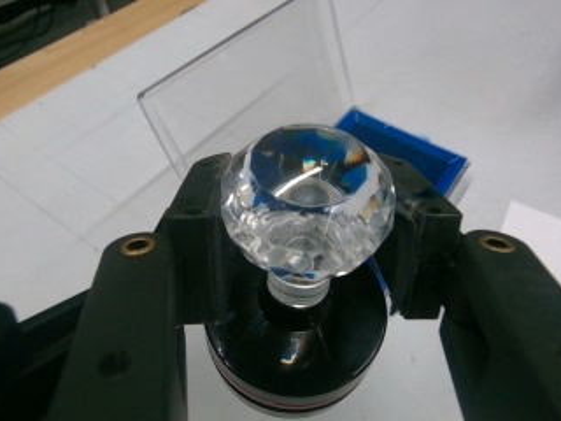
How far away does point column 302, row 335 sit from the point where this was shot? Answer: around 4.2 inches
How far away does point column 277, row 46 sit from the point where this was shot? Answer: around 8.1 inches
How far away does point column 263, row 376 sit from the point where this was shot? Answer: around 3.9 inches
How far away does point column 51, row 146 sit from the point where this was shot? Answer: around 10.5 inches
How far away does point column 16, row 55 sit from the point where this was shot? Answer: around 60.3 inches
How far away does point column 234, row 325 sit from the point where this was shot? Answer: around 4.2 inches
